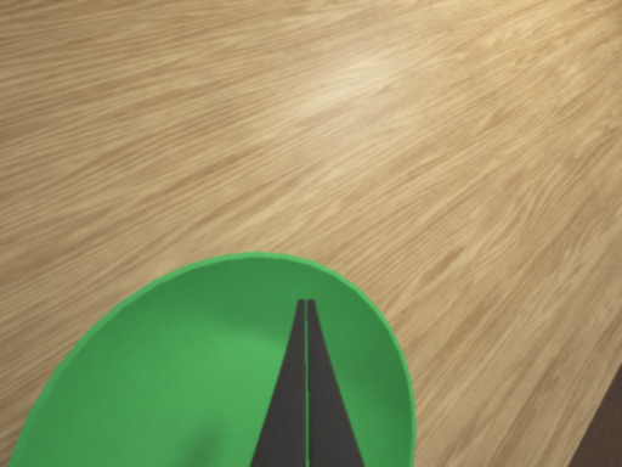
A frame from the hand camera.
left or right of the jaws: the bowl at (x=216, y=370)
Left
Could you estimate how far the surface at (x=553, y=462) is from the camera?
Approx. 24.8 centimetres
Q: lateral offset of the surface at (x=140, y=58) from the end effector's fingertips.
Left 10.8 centimetres
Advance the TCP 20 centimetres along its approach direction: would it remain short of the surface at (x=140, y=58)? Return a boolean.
False
